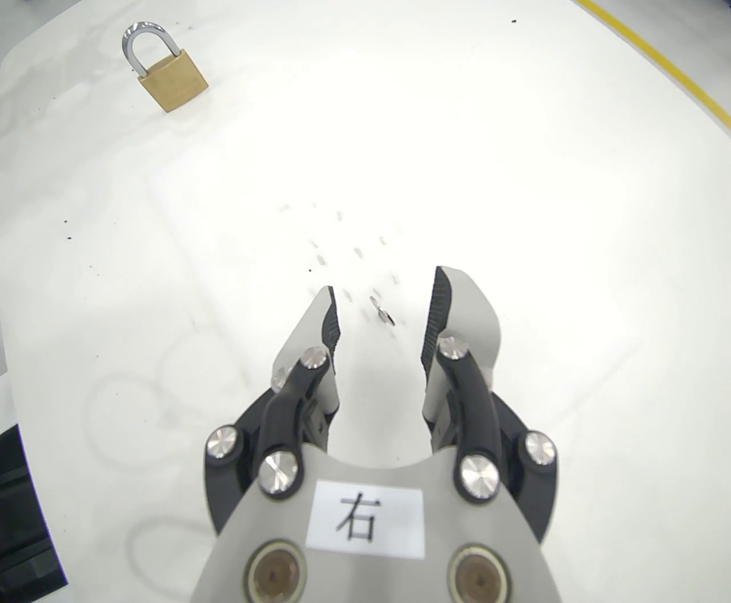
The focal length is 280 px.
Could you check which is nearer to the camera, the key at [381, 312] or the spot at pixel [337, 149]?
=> The key at [381, 312]
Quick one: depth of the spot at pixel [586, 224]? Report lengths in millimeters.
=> 168 mm
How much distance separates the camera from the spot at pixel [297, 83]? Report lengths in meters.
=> 0.230 m
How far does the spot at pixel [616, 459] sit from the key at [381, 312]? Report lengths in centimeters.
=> 15.1 cm
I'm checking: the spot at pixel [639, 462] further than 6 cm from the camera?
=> Yep
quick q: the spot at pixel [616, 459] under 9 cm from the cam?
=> Nope
